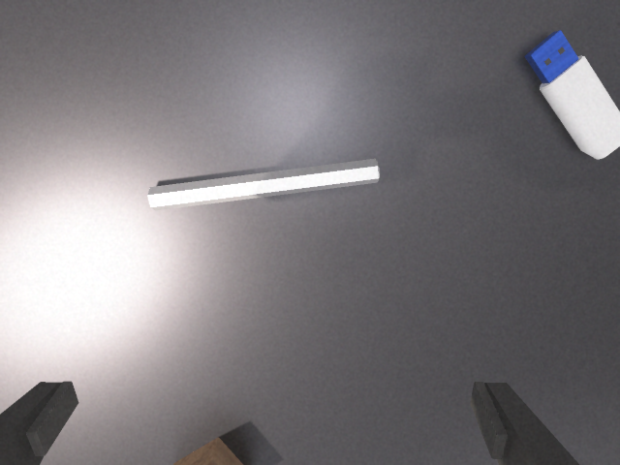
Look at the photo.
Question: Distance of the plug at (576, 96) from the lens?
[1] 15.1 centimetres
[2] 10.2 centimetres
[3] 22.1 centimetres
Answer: [1] 15.1 centimetres

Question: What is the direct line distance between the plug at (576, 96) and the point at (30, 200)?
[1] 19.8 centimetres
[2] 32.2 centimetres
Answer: [1] 19.8 centimetres

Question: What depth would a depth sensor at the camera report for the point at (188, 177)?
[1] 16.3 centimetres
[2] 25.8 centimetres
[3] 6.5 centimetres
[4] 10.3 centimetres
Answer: [1] 16.3 centimetres

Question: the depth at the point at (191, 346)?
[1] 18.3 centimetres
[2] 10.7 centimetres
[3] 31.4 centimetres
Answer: [1] 18.3 centimetres

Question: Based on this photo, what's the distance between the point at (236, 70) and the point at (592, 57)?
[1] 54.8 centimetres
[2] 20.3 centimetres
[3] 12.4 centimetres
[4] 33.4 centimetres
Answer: [3] 12.4 centimetres

